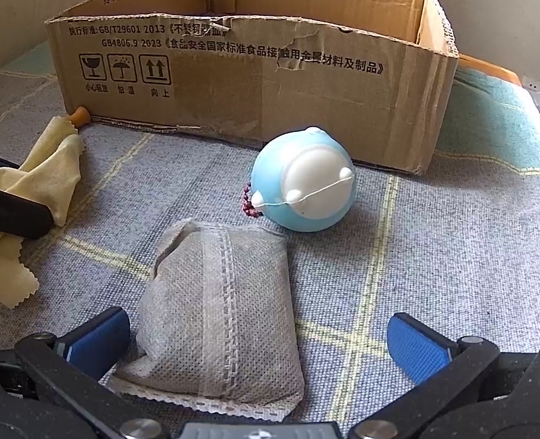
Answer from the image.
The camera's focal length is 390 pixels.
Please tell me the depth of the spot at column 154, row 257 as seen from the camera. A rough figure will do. approximately 0.17 meters
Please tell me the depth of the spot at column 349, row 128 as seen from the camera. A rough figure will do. approximately 0.21 meters
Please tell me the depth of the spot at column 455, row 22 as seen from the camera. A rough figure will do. approximately 1.00 meters
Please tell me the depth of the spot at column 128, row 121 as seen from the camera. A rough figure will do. approximately 0.25 meters
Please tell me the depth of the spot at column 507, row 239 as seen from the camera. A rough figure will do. approximately 0.19 meters
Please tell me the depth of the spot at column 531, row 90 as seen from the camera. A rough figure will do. approximately 1.03 meters
